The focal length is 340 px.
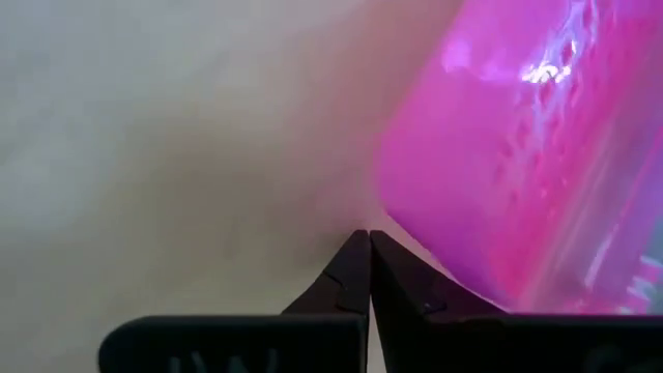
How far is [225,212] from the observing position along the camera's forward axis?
0.313ft

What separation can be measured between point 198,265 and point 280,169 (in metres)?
0.036

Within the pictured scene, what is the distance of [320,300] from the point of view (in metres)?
0.062

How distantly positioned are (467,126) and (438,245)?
1.75 inches

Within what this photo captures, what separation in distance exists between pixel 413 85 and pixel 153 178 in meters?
0.087

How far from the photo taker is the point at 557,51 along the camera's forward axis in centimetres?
13.7

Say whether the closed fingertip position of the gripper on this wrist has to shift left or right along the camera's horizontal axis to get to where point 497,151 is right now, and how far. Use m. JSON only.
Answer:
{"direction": "right", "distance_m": 0.052}

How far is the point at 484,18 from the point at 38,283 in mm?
161

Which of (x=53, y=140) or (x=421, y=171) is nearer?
(x=53, y=140)

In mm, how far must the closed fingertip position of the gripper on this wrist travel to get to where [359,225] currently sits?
8

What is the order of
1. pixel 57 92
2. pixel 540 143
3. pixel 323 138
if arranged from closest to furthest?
pixel 57 92 → pixel 323 138 → pixel 540 143

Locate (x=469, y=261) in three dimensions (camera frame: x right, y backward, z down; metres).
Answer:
(0.051, -0.127, 0.027)

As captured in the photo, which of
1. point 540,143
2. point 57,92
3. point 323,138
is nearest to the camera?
point 57,92

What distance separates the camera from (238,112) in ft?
0.310

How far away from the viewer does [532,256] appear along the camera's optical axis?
139 millimetres

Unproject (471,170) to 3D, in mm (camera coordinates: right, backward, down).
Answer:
(51, -124, -7)

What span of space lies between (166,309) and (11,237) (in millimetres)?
38

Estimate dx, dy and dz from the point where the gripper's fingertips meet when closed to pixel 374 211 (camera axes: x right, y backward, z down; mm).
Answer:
(4, -6, -12)

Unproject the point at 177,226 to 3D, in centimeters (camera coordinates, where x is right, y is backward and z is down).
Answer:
(-4.2, -9.1, 1.0)

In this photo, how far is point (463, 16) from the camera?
4.91 inches

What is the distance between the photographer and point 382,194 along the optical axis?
4.51 inches

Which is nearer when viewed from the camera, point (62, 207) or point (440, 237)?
point (62, 207)

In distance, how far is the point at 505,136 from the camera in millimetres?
128

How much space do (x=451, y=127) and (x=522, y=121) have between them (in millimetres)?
34

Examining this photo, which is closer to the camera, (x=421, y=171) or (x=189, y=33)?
(x=189, y=33)

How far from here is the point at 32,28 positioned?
7.5 centimetres

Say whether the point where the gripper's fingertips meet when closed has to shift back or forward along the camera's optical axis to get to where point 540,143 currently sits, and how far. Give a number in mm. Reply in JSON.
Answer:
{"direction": "forward", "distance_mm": 26}
